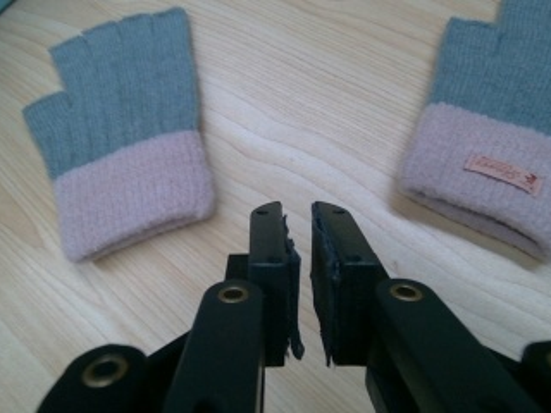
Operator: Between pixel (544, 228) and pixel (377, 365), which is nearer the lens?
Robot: Pixel (377, 365), I think.
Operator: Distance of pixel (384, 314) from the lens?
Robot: Looks like 2.6 inches.
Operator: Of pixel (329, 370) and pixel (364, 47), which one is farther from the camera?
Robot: It would be pixel (364, 47).
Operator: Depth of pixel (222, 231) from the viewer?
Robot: Pixel (222, 231) sits about 7.6 inches away.
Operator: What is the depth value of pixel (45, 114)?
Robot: Roughly 8.7 inches.
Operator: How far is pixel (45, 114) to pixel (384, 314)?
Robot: Roughly 9.2 inches in a straight line.
